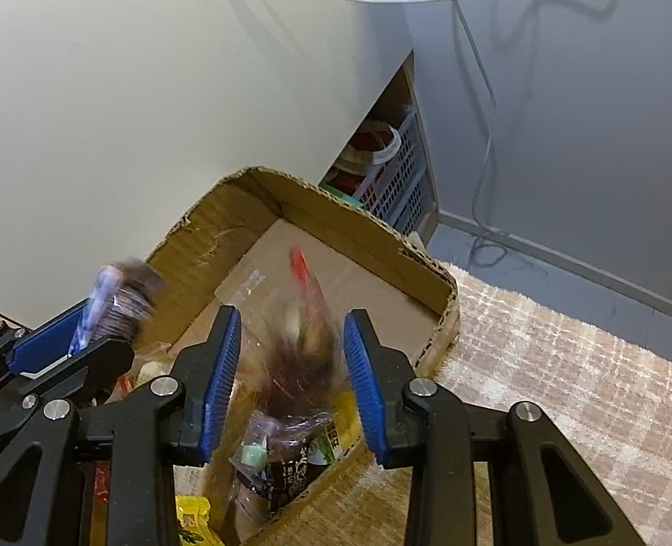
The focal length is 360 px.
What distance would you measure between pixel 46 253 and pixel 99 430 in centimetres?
23.5

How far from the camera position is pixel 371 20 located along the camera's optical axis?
0.406 meters

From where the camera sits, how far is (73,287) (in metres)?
0.245

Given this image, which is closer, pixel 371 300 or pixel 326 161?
pixel 371 300

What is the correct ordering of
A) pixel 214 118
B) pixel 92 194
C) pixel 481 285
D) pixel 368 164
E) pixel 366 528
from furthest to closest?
1. pixel 368 164
2. pixel 214 118
3. pixel 92 194
4. pixel 481 285
5. pixel 366 528

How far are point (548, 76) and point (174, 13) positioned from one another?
1.635ft

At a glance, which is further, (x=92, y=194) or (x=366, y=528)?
(x=92, y=194)

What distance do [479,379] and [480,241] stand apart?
2.678 ft

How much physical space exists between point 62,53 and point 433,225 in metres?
0.916

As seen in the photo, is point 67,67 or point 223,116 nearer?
point 67,67

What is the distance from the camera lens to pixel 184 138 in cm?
27.9

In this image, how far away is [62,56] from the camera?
0.163m

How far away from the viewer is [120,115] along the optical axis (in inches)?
8.75

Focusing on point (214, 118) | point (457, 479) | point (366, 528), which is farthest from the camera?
point (214, 118)

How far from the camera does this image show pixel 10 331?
0.410 ft

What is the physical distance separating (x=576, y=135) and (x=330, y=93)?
0.412 m

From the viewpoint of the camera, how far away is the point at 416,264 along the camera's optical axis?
0.158 m

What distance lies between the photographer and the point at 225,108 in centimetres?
29.9

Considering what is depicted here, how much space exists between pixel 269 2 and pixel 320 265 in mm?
266

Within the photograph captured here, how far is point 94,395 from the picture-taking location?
0.118 metres

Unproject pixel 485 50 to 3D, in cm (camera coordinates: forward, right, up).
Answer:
(44.3, 24.1, 32.4)

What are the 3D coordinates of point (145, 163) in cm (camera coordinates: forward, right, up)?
(25.9, -15.6, 8.8)

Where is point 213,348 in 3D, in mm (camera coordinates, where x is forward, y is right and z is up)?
(92, -32, -21)
